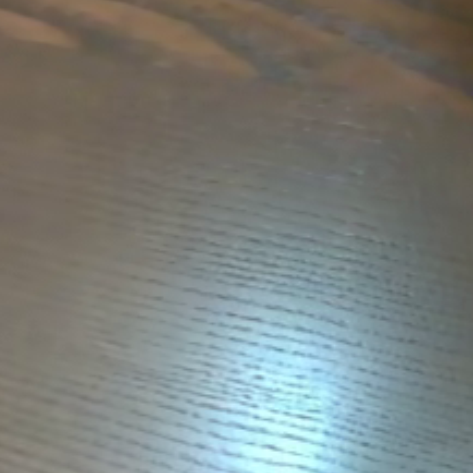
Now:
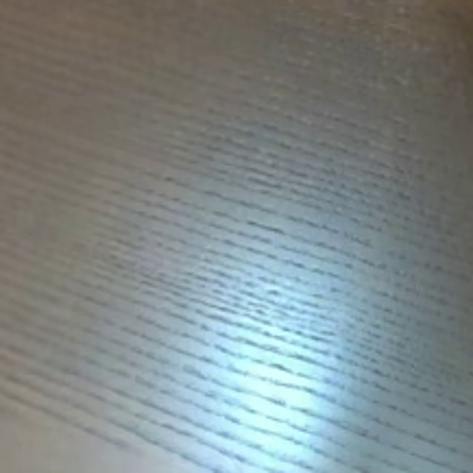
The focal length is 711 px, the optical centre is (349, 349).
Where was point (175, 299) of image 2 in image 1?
[166, 391]
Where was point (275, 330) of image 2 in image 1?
[263, 412]
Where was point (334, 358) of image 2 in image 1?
[322, 434]
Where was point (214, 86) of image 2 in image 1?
[184, 192]
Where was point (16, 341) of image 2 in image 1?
[18, 443]
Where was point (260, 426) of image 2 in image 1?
out of view
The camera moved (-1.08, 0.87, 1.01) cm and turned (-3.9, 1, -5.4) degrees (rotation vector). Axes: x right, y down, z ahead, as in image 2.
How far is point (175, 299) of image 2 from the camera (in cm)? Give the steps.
Match in image 1: (166, 391)
Lens distortion: small
With the camera's turn undone = (166, 391) rotated by (3.9, -1, 5.4) degrees = (152, 325)
Shift in y = 325 - 299 = 26 px
Pixels from centre = 325 - 349 = -24 px
Depth = (focal length * move down - pixels from centre * move ahead) / shift = (711 * 0.87 - (-24) * 1.01) / 26 = (618.57 - (-24.24)) / 26 = 642.81 / 26 = 24.7 cm
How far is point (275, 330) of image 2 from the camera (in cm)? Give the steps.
Match in image 1: (263, 412)
Lens distortion: small
With the camera's turn undone = (263, 412) rotated by (3.9, -1, 5.4) degrees = (247, 355)
Shift in x = 247 - 275 = -28 px
Pixels from centre = 247 - 349 = -102 px
Depth = (focal length * move right - pixels from centre * move ahead) / shift = (711 * (-1.08) - (-102) * 1.01) / (-28) = (-767.88 - (-103.02)) / (-28) = -664.86 / (-28) = 23.7 cm
